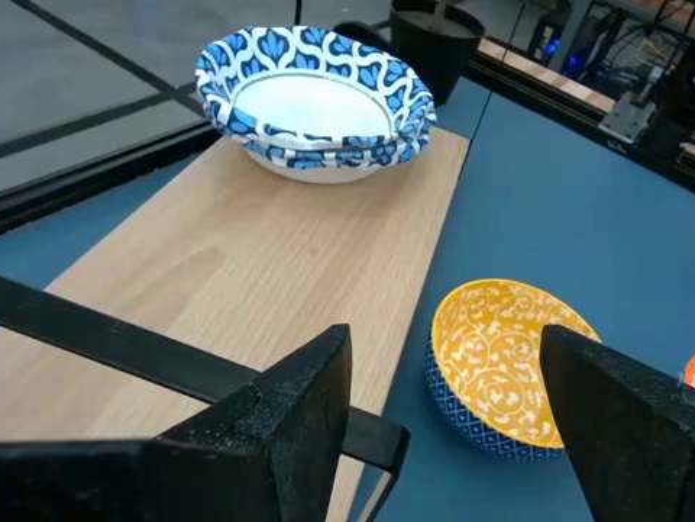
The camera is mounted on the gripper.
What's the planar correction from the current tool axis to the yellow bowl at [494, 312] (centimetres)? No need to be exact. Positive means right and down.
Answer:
[5, 9]
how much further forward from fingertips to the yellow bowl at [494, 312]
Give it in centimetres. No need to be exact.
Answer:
21
